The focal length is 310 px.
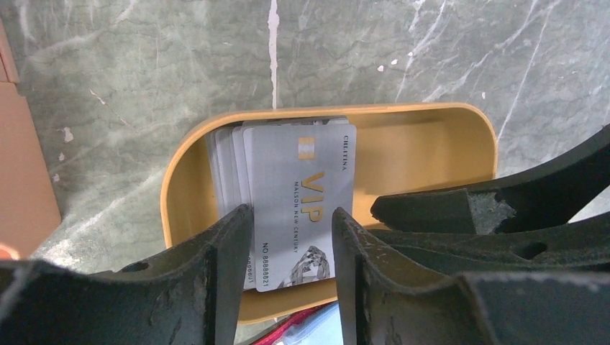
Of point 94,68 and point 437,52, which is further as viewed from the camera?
point 437,52

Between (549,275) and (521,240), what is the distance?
3.29 inches

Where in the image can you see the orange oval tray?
[431, 116]

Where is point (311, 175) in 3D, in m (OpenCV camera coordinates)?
(0.004, 0.001, 0.156)

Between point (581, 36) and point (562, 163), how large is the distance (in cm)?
19.6

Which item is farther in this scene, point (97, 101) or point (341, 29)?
point (341, 29)

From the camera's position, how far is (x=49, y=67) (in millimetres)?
136

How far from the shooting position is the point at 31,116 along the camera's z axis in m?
0.137

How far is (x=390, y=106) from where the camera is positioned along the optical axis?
160 millimetres

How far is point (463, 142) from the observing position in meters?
0.204

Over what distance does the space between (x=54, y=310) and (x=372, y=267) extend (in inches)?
2.41

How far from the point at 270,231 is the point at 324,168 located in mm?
41

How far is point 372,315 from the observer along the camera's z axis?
2.52 inches

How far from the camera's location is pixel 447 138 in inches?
8.42

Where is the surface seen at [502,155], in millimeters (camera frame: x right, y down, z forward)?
(163, -15, 253)

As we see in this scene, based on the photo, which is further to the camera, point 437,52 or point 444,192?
point 437,52

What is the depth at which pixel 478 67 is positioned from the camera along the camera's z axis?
223mm

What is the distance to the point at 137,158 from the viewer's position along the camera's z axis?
0.157 m
